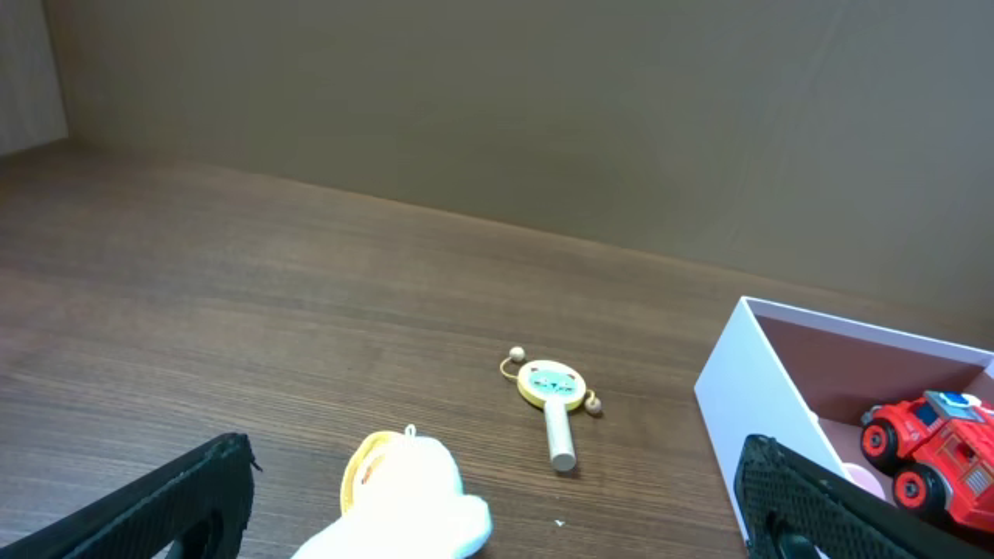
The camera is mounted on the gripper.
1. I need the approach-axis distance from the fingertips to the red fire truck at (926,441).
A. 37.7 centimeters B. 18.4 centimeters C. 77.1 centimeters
B.
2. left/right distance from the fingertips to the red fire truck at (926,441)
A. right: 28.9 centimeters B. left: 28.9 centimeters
A.
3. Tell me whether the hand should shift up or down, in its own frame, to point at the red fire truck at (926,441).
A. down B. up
A.
